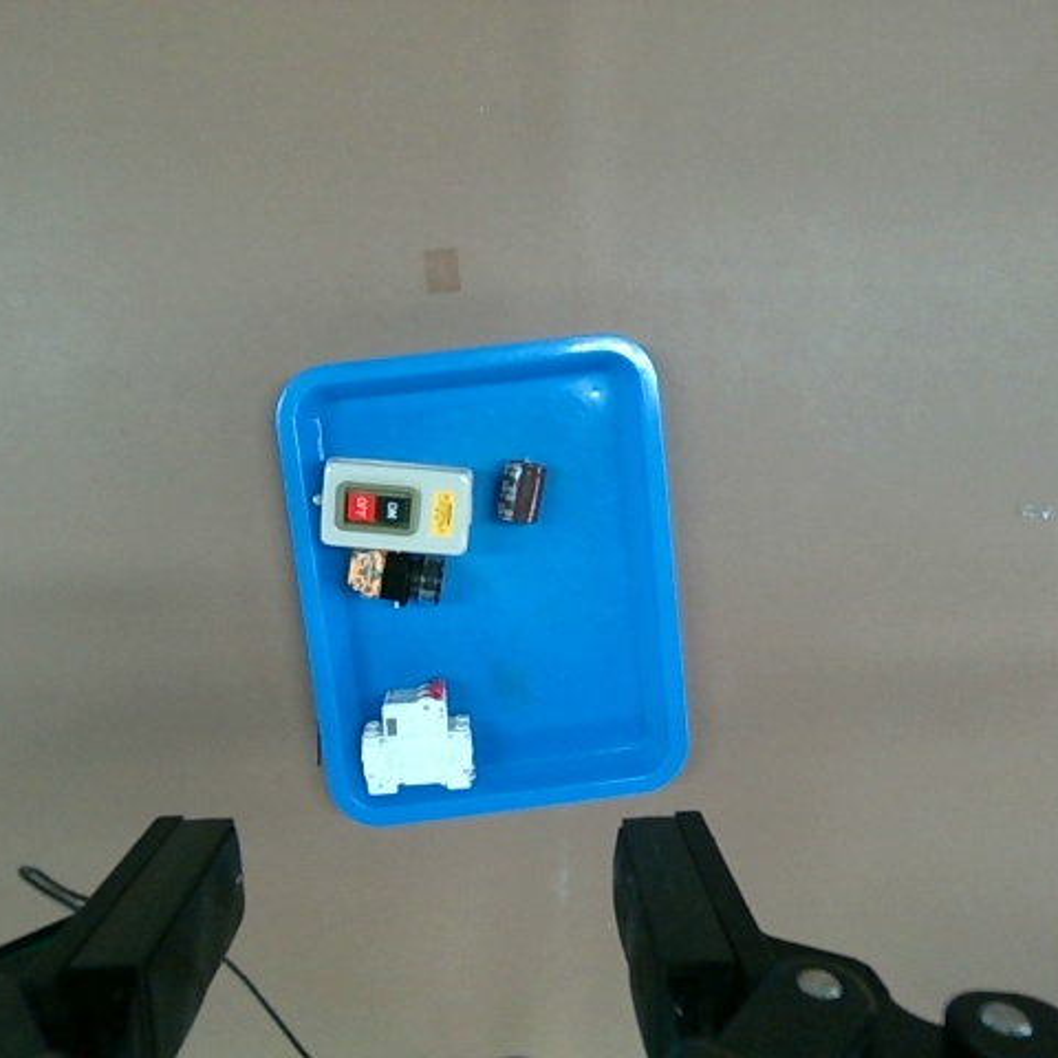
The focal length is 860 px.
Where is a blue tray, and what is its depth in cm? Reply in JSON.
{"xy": [552, 638], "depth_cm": 63.5}
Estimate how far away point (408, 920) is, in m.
0.663
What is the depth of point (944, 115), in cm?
59.5
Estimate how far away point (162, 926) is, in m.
0.172
